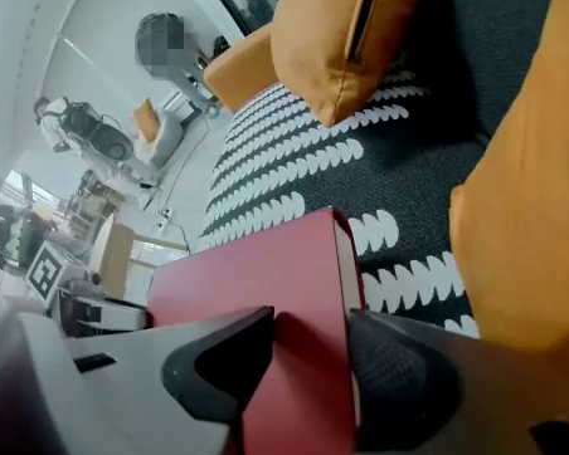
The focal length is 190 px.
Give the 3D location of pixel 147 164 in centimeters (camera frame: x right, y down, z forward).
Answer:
(-178.6, -79.1, 218.1)

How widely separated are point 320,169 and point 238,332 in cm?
24.4

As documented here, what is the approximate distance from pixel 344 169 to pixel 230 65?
0.579 metres

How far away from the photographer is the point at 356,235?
209 mm

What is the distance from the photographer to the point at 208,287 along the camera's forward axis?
14.5 centimetres

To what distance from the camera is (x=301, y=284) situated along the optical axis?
0.356 ft

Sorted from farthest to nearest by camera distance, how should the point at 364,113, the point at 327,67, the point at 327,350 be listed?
the point at 364,113 → the point at 327,67 → the point at 327,350

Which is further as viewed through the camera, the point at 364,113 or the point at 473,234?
the point at 364,113

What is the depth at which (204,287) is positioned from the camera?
0.485ft

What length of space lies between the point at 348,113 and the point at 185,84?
7.032 feet

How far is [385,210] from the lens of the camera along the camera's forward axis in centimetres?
20.1

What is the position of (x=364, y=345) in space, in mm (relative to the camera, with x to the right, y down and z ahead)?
(36, 57, 78)

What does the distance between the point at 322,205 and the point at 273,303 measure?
161 mm

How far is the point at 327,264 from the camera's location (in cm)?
10.5

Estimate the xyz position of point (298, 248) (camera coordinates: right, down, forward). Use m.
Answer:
(0.009, 0.013, 0.116)

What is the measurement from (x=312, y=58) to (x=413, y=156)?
0.581ft

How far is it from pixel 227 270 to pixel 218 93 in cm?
71.0

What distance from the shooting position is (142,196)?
2.038 meters

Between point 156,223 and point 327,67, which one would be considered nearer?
point 327,67

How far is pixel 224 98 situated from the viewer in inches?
24.04

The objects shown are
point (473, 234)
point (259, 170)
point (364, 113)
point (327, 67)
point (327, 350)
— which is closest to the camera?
point (327, 350)

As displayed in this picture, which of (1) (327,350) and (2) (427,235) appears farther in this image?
(2) (427,235)

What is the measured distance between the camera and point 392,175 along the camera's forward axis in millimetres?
213
